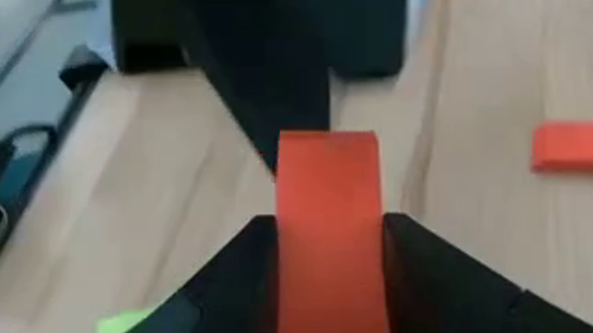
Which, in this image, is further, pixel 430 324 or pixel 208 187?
pixel 208 187

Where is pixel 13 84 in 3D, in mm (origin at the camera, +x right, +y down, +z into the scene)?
(-1024, -298, 2104)

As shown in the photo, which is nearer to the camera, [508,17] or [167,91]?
[508,17]

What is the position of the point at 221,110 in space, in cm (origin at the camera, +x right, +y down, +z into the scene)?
(-4.3, -3.2, 34.0)

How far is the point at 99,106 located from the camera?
0.386m

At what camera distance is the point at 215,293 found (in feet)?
0.245

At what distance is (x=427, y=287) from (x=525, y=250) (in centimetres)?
16.2

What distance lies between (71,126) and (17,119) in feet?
5.715

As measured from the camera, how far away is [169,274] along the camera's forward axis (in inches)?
11.00

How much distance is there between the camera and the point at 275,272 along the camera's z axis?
9.1 centimetres

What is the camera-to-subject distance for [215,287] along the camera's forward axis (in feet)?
0.249

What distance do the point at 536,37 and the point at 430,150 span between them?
8.1 cm

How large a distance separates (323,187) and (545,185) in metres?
0.159

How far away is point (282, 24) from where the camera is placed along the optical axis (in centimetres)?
15.2

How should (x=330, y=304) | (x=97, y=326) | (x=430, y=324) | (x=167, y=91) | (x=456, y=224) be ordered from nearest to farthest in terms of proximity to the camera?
(x=430, y=324)
(x=330, y=304)
(x=456, y=224)
(x=97, y=326)
(x=167, y=91)

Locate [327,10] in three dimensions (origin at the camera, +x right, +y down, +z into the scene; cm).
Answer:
(0.5, -2.5, 9.5)

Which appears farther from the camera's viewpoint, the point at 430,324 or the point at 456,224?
the point at 456,224

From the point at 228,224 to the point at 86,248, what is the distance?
0.268 feet

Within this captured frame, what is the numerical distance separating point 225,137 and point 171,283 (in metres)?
0.087

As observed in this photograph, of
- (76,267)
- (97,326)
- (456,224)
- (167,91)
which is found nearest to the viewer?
(456,224)

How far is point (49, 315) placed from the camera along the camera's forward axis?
290 mm

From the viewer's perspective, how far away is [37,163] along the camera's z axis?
370 mm

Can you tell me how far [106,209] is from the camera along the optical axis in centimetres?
32.2
